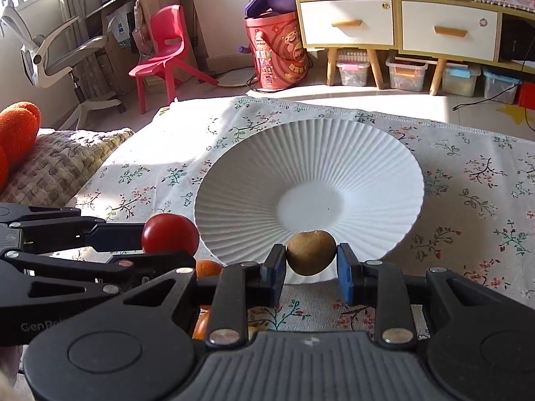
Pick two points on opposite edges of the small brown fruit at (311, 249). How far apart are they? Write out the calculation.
Actual size ~ 2.1 cm
Endpoints: (311, 231), (311, 275)
Size in pixels = 275 - 231 = 44 px
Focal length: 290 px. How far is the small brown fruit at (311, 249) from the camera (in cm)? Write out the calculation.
Distance from the camera = focal length * actual size / size in pixels = 290 * 2.1 / 44 = 13.8 cm
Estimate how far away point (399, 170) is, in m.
0.27
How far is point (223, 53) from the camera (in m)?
1.59
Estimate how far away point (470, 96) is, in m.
1.06
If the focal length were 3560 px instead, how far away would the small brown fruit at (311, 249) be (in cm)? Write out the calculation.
Distance from the camera = focal length * actual size / size in pixels = 3560 * 2.1 / 44 = 169.9 cm
